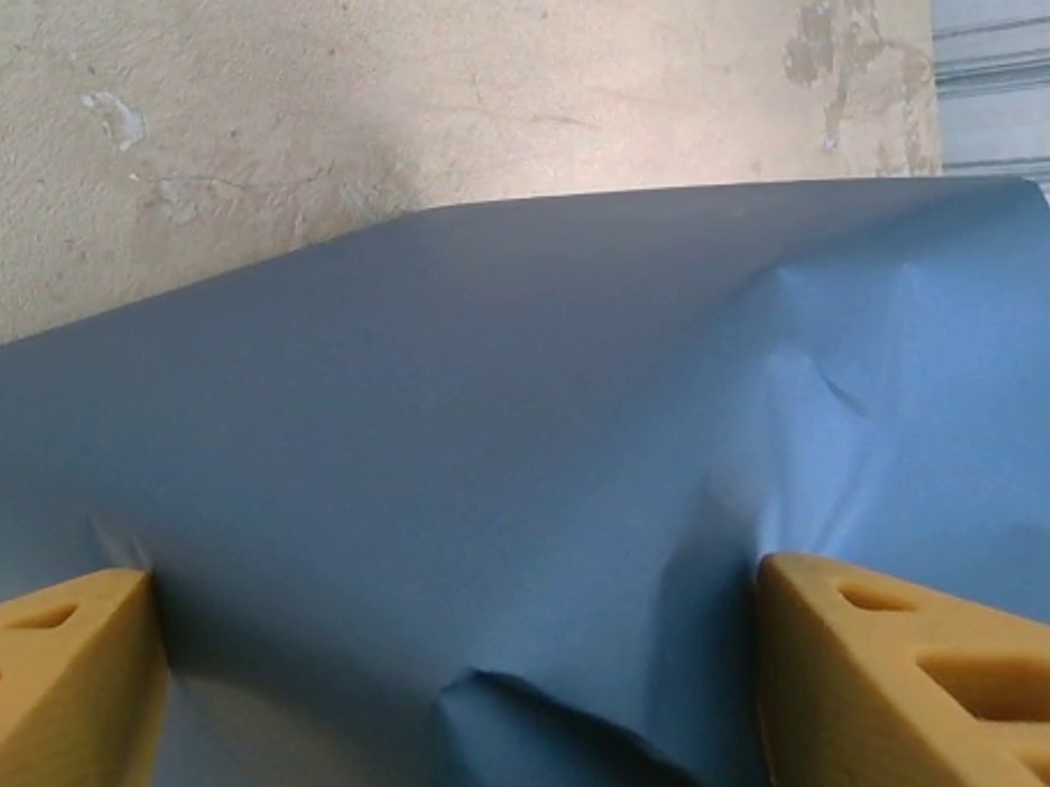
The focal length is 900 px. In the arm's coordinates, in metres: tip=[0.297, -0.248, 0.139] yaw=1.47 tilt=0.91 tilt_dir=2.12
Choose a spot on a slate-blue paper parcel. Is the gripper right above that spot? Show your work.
Slate-blue paper parcel: at (474, 395)
Going straight down, the gripper lands at: (448, 601)
Offset right in the picture ≈ 0.007 m
Offset up in the picture ≈ 0.021 m
Picture right, in the arm's axes = (cos(yaw), sin(yaw)) = (cos(1.47), sin(1.47)) = (0.101, 0.995)
Picture up, in the arm's axes = (-sin(yaw), cos(yaw)) = (-0.995, 0.101)
Move = offset right * picture right + offset up * picture up = 0.007 * (0.101, 0.995) + 0.021 * (-0.995, 0.101) = (-0.020, 0.009) m
New position = tip + move = (0.297, -0.248) + (-0.020, 0.009) = (0.277, -0.239) m
Length of the move = sqrt((-0.020)^2 + 0.009^2) = 0.022 m
Lined up (within 0.02 m)? 0.022 >= 0.02, so no
